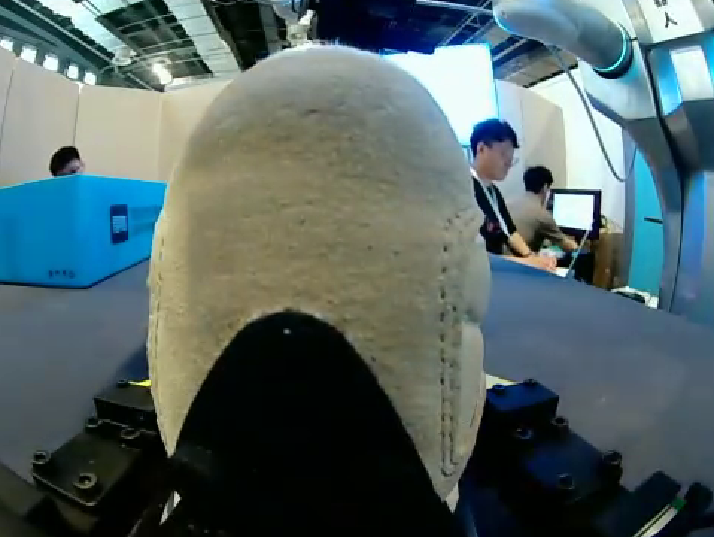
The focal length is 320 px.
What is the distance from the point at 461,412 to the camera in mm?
69

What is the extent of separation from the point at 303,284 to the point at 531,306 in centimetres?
29.3

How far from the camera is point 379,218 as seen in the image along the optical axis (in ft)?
0.212

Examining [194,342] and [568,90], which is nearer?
[194,342]

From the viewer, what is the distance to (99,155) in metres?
1.771

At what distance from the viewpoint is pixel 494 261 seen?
0.494 m

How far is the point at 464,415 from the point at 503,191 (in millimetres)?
2279

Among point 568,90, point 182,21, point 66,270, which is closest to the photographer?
point 66,270

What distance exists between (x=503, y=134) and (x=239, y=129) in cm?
136.3

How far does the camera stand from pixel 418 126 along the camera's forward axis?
68 mm

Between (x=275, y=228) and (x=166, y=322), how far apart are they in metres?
0.037

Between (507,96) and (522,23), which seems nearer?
(522,23)

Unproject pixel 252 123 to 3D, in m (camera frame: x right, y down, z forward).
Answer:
(-0.023, -0.033, 0.063)

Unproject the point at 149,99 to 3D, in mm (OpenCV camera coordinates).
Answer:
(-1791, -1466, 2020)

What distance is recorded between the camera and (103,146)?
178.5 centimetres

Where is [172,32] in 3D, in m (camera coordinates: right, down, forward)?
(-2.651, -3.460, 3.049)

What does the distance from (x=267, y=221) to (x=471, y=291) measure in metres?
0.049

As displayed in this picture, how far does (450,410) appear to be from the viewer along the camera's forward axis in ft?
0.222

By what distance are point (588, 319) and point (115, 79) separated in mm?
6134

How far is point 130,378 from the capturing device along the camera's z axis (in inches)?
5.52

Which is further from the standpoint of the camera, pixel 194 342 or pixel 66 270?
pixel 66 270

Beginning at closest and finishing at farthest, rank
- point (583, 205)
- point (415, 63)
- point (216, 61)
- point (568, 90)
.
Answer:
point (415, 63) < point (583, 205) < point (568, 90) < point (216, 61)

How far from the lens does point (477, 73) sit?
147.1cm
